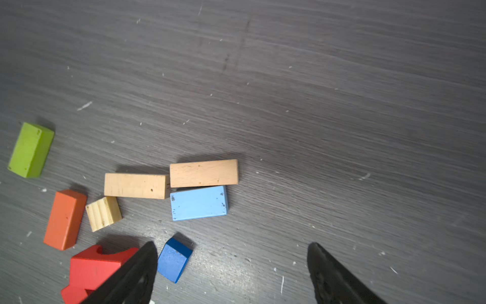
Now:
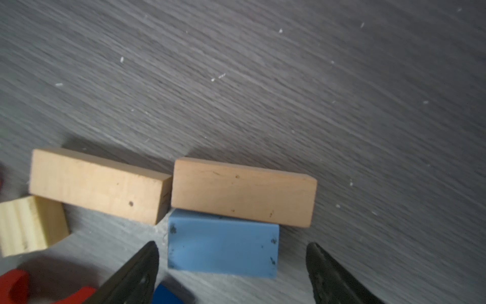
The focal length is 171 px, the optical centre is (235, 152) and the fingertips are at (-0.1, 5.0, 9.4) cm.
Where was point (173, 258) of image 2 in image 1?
[175, 214]
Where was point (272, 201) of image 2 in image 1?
[217, 174]
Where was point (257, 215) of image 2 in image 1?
[211, 182]
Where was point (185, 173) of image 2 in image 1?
[175, 169]
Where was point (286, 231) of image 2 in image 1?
[233, 192]
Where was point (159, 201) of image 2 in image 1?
[164, 186]
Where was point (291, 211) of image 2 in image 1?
[227, 177]
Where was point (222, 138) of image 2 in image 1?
[192, 150]
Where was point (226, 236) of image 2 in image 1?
[198, 196]
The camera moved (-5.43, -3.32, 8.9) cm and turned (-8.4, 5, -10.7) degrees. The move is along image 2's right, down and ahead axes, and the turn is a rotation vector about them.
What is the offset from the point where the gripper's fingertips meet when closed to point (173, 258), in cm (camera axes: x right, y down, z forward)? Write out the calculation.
Same point in image 1: (175, 214)
Lens distortion: small
Without the rotation = (175, 214) rotated by (8.4, -5, 10.7) degrees = (152, 175)
Shift in y = 175 - 258 = -83 px
Pixels from centre = 175 - 152 = 23 px
Depth = (focal length * move down - pixels from centre * move ahead) / shift = (171 * (-3.32) - 23 * 8.9) / (-83) = (-567.72 - 204.7) / (-83) = -772.42 / (-83) = 9.3 cm
Right of the camera ~ -3.4 cm
Down from the camera ~ 5.4 cm
From the fingertips = (right, down, depth) - fingertips = (-3.4, 5.4, 9.3) - (-0.1, 5.0, 9.4) = (-3.3, 0.4, -0.1) cm
Between the fingers? maybe
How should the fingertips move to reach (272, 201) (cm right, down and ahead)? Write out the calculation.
Same point in image 1: (217, 174)
Lens distortion: small
Without the rotation = (217, 174) rotated by (8.4, -5, 10.7) degrees = (200, 144)
Shift in x = 200 - 272 = -72 px
Pixels from centre = 200 - 235 = -35 px
Depth = (focal length * move right - pixels from centre * move ahead) / shift = (171 * (-5.43) - (-35) * 8.9) / (-72) = (-928.53 - (-311.5)) / (-72) = -617.03 / (-72) = 8.6 cm
Right of the camera ~ 1.9 cm
Down from the camera ~ 2.3 cm
From the fingertips = (right, down, depth) - fingertips = (1.9, 2.3, 8.6) - (-0.1, 5.0, 9.4) = (2.0, -2.7, -0.8) cm
Between the fingers? no
